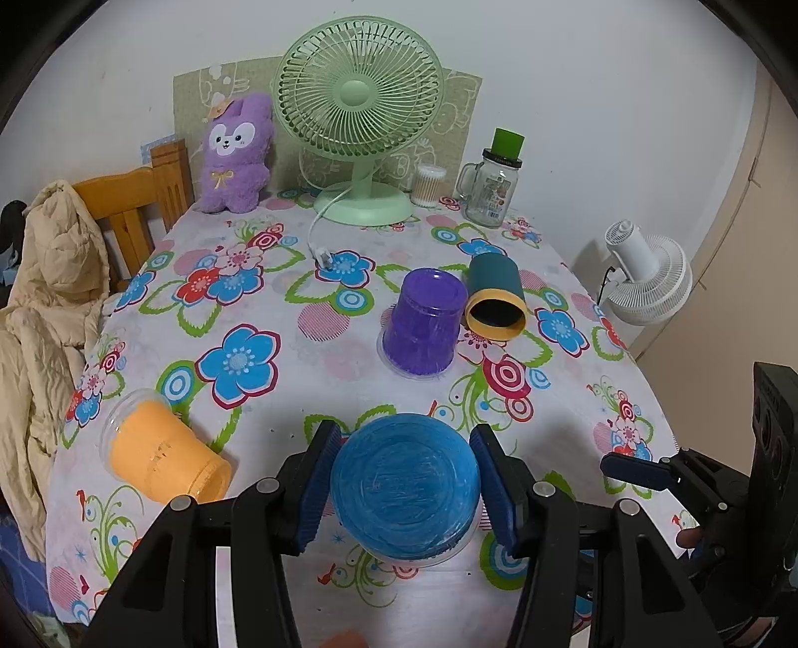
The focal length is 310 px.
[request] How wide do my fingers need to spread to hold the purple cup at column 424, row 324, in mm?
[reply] 58 millimeters
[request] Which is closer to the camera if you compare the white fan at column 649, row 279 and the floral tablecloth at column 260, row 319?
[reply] the floral tablecloth
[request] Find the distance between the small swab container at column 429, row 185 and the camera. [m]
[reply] 0.511 meters
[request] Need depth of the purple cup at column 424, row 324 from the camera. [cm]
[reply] 23.7 centimeters
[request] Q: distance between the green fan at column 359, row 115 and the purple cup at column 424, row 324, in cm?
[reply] 28.1 centimeters
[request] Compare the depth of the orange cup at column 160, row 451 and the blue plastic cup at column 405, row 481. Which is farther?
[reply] the orange cup
